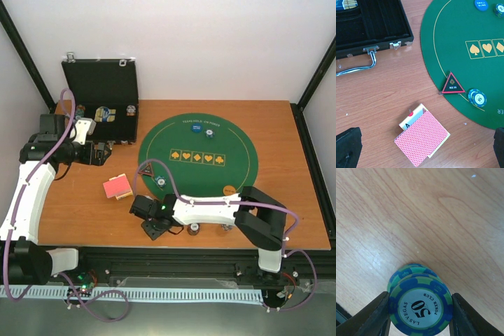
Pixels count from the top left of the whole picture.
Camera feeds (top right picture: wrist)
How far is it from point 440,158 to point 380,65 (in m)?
0.248

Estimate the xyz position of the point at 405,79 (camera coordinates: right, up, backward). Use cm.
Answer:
(-3.5, 1.2, -34.1)

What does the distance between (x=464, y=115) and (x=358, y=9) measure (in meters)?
0.360

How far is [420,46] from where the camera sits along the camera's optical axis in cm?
37.4

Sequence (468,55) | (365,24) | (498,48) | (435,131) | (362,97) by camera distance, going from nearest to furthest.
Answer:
(435,131) < (362,97) < (365,24) < (468,55) < (498,48)

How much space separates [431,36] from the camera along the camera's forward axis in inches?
15.17

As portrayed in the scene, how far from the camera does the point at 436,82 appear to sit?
35.1 centimetres

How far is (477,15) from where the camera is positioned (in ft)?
1.428

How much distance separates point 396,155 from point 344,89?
176mm

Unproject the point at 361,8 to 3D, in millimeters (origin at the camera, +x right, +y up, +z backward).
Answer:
(-141, 182, -349)

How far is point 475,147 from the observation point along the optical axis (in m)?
0.324

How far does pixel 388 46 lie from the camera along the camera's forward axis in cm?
33.8

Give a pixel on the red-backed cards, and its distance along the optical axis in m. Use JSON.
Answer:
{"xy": [420, 139], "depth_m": 0.280}

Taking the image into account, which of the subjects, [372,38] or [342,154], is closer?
[342,154]

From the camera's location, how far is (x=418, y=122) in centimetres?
28.7

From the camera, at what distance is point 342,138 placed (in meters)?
0.078

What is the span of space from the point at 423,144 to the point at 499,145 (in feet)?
0.696

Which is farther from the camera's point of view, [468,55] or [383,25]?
[468,55]
